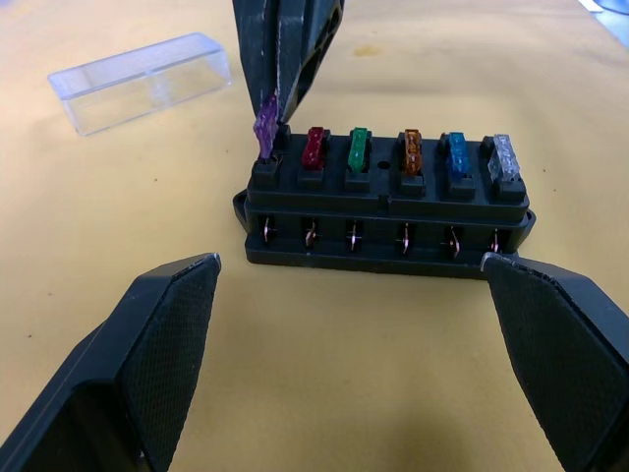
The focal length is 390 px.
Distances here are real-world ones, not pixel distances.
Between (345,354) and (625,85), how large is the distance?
0.753 ft

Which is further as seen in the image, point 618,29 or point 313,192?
point 618,29

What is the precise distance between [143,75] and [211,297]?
0.161m

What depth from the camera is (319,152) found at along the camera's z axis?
13.2 centimetres

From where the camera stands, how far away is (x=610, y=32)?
26.5 centimetres

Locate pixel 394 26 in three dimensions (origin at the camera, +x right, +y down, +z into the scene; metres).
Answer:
(0.061, -0.153, 0.286)

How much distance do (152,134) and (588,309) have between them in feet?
0.657

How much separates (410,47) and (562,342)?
24.1cm

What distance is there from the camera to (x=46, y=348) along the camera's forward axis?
0.124 metres

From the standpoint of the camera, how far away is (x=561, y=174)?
16.6 cm

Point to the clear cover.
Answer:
(142, 82)

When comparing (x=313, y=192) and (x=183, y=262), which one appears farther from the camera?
(x=313, y=192)

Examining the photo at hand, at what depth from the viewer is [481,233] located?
129mm

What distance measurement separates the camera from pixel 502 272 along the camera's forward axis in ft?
0.302

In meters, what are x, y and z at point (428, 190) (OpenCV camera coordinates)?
(0.038, -0.014, 0.128)

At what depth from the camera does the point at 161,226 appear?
15.8cm

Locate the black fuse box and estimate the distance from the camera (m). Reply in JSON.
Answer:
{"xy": [383, 211], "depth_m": 0.130}

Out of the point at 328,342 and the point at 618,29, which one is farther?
the point at 618,29

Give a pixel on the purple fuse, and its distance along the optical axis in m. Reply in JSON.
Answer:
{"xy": [266, 126], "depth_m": 0.129}

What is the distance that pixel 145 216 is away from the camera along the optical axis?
0.532ft
